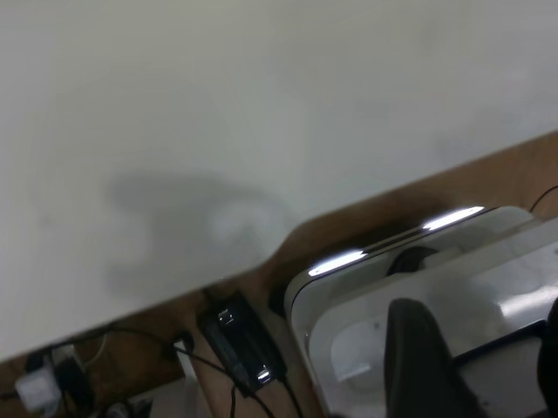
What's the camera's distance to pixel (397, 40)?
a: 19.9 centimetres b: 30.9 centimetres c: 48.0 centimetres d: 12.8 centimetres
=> c
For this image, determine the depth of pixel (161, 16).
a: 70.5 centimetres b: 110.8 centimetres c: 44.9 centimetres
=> c
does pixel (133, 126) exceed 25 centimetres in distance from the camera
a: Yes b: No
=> a
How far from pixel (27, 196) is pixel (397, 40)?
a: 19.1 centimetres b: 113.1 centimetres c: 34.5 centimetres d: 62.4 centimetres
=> c
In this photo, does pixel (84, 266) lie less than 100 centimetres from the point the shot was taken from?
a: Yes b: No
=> a
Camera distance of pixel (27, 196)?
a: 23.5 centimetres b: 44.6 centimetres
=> b
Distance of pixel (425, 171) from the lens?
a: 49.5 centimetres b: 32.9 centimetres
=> a
